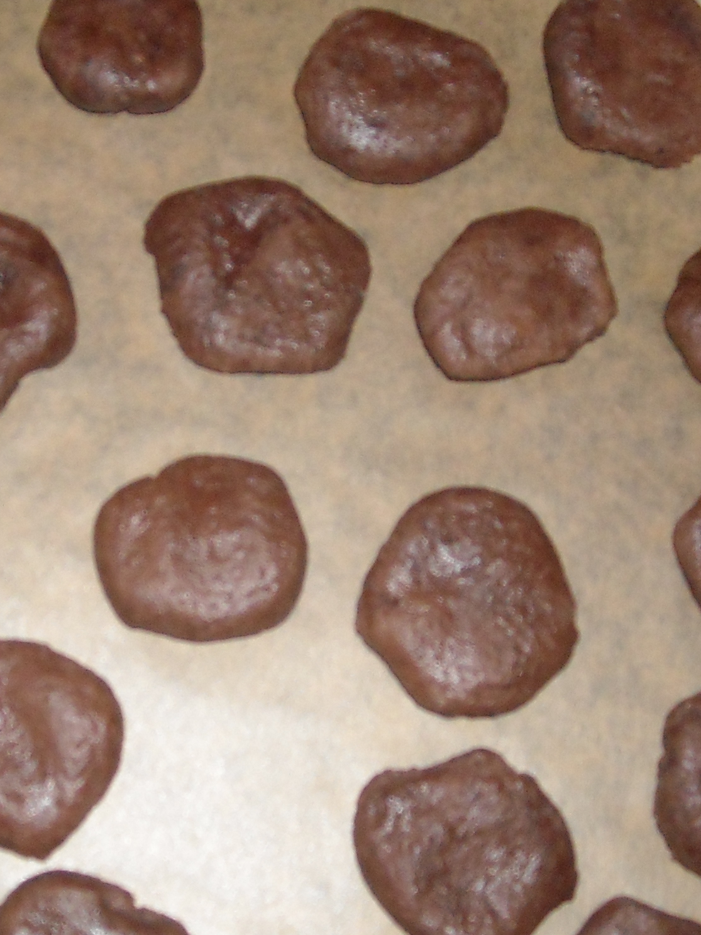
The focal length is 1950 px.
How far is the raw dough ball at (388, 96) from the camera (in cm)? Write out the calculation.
Edges: (294, 96), (508, 96)
Actual span ≈ 4.1 cm
Apparent span = 508 - 294 = 214 px
Depth = focal length × actual span / apparent span = 1950 × 4.1 / 214 = 37.4 cm
